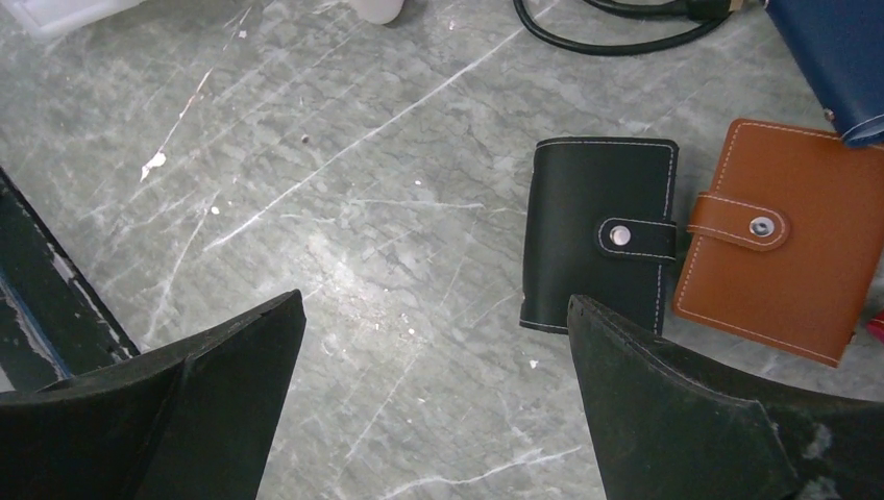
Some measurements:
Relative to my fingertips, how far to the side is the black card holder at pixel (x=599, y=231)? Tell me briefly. Maybe 8.0 cm to the right.
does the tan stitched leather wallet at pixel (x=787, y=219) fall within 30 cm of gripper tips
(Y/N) Y
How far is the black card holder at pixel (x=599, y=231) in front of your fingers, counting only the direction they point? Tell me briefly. About 7.0 cm, forward only.
